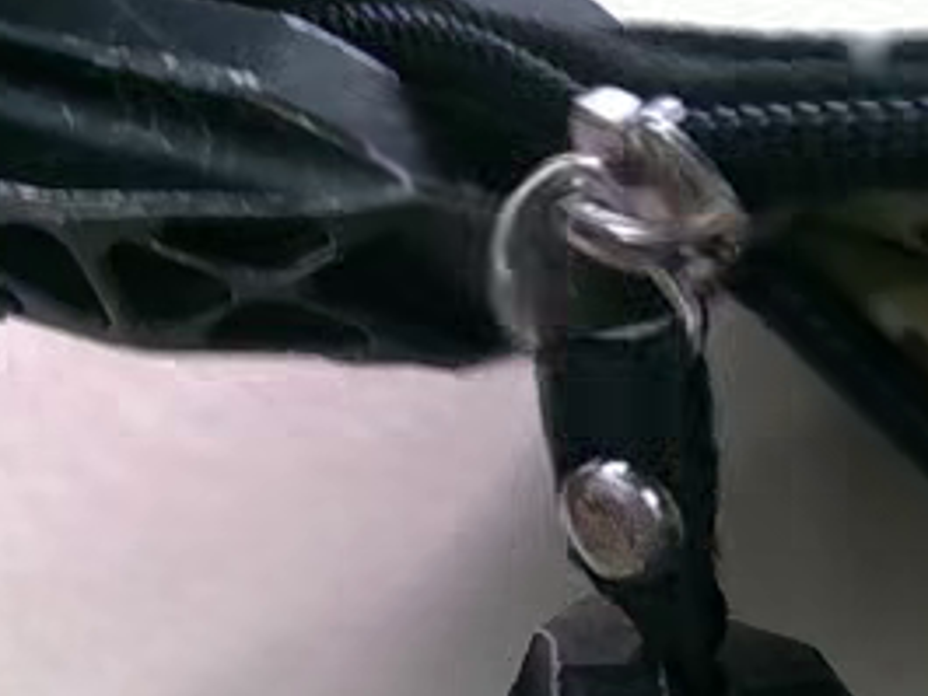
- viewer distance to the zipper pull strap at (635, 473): 7.6 centimeters
